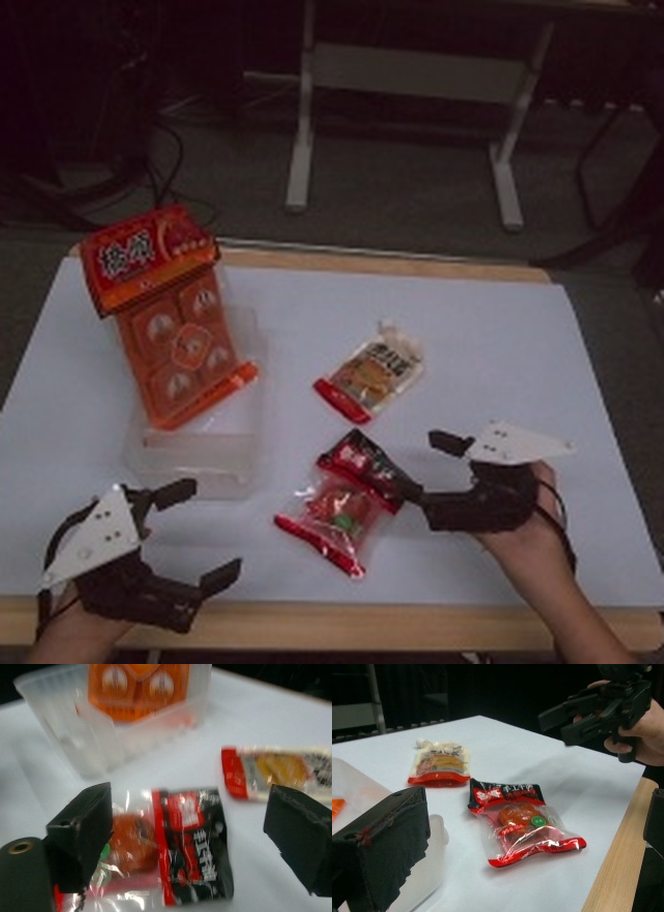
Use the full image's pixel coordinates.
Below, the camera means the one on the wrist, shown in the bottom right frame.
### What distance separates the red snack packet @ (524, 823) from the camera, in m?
0.255 metres

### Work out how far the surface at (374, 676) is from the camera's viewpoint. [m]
1.583 metres

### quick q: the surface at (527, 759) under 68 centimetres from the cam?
Yes

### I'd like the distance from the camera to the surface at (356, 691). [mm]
1768 millimetres

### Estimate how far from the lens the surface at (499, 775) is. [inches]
15.8 inches

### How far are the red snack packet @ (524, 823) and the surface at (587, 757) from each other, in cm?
33.3 centimetres

